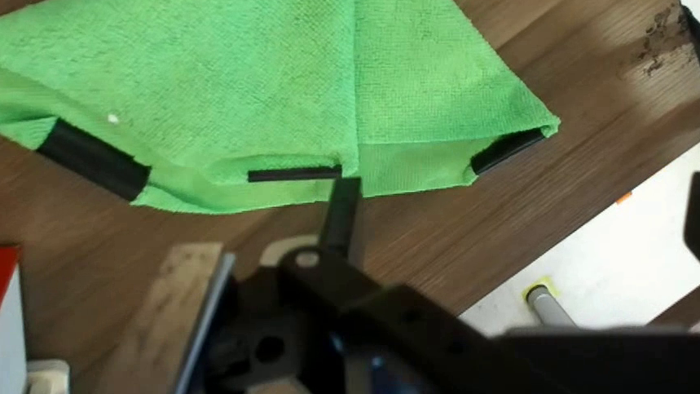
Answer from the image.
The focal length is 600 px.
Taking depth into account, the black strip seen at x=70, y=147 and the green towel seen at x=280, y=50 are 0.111 meters apart.
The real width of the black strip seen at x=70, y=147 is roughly 0.019 meters.
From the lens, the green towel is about 0.283 meters away.
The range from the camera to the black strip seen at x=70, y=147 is 0.285 meters.
